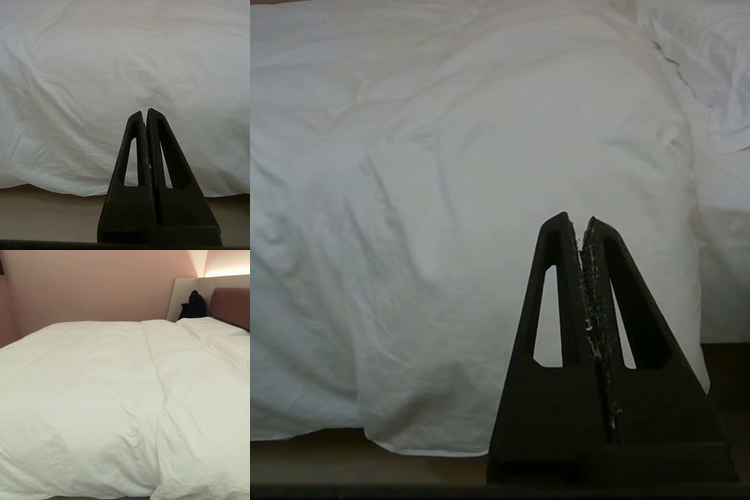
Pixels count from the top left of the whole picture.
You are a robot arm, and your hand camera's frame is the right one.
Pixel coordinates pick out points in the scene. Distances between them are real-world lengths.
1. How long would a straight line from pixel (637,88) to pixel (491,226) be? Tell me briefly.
Roughly 25.0 cm.
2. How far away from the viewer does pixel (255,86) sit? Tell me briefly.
Approximately 84.2 cm.
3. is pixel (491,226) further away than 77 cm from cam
no
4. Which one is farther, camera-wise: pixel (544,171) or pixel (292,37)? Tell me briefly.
I think pixel (292,37).
